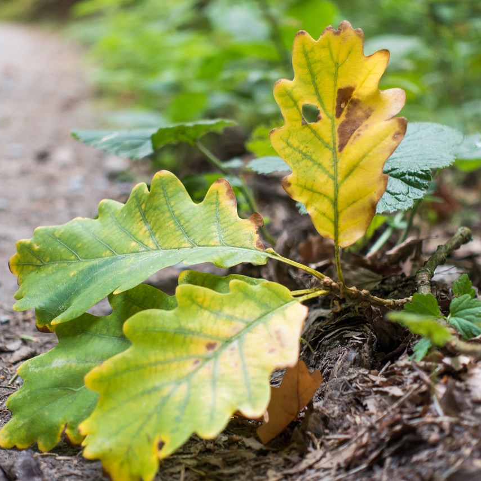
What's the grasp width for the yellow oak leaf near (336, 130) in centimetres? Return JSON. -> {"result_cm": 5.8}
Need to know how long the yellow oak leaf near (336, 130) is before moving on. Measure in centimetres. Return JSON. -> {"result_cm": 9.4}
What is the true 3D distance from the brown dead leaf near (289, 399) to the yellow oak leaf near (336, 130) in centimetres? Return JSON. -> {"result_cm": 11.6}
